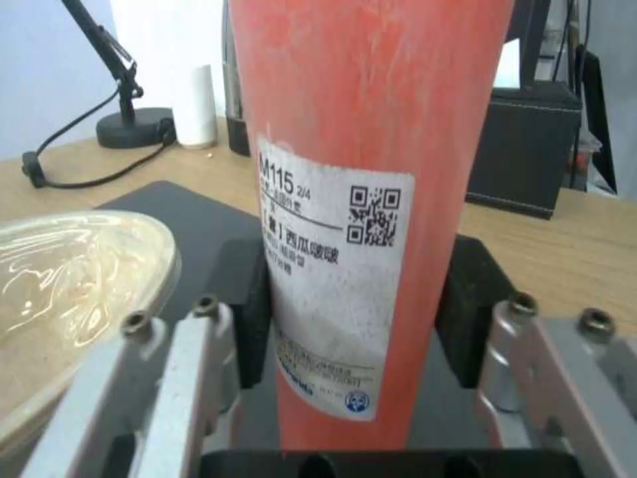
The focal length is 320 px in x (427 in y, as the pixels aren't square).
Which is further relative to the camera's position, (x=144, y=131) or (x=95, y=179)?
(x=144, y=131)

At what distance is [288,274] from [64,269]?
17.4cm

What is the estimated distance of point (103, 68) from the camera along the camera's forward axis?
897 millimetres

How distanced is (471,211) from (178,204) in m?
0.34

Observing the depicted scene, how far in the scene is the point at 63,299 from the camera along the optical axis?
18.4cm

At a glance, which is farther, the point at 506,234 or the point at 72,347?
the point at 506,234

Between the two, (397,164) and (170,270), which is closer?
(397,164)

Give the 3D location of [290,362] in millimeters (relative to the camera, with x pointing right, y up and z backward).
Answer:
(-9, -28, -98)

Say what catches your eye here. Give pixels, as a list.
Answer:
- labelled cup (359, 133)

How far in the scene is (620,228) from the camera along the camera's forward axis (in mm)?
343

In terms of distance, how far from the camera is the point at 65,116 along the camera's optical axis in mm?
870

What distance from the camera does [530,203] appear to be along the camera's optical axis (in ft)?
1.19

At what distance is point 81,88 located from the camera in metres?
0.88

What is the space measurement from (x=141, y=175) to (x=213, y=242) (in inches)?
8.55

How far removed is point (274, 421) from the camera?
0.18m

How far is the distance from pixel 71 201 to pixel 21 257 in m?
0.26

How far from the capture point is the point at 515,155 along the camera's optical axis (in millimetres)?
353

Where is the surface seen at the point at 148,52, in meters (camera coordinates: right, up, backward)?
(-0.460, 0.377, -0.856)
